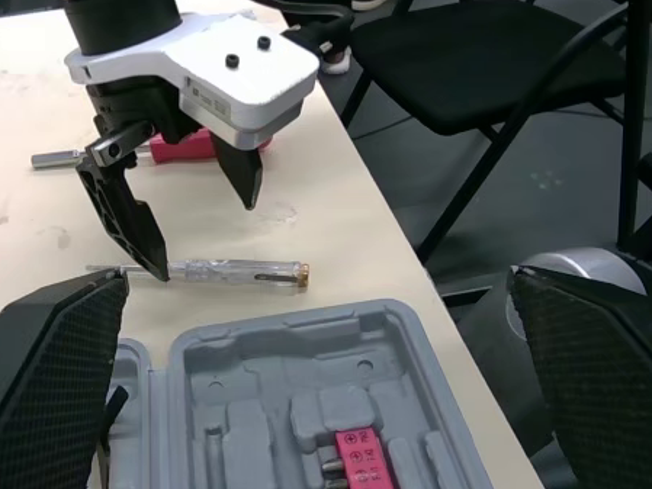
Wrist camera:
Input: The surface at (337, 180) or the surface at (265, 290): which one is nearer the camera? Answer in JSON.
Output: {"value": "surface at (265, 290)"}
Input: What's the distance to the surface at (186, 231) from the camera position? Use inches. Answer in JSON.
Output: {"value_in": 13.6}
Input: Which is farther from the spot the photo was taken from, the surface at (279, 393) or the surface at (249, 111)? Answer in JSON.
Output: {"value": "surface at (279, 393)"}
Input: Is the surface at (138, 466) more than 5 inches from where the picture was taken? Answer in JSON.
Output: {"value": true}
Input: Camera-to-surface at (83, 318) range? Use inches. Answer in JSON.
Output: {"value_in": 3.1}
